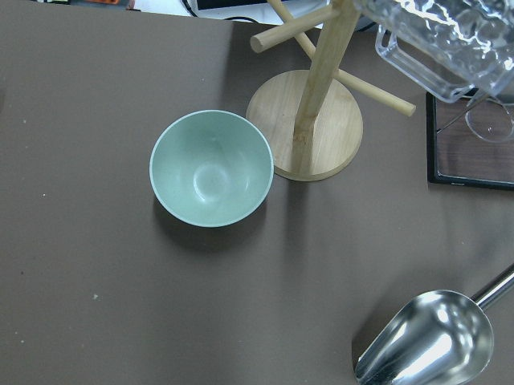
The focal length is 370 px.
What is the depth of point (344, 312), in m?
0.425
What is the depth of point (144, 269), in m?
0.429
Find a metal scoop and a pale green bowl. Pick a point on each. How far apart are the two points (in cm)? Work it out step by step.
Metal scoop: pixel (436, 342), depth ≈ 40.4 cm
Pale green bowl: pixel (211, 160), depth ≈ 45.3 cm
Gap across the image ≈ 32.3 cm
Depth gap = 45.3 − 40.4 = 4.9 cm
Straight-line distance = √(gap across the image² + depth gap²) = √(32.3² + 4.9²) = 32.7 cm
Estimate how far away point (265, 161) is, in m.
0.417
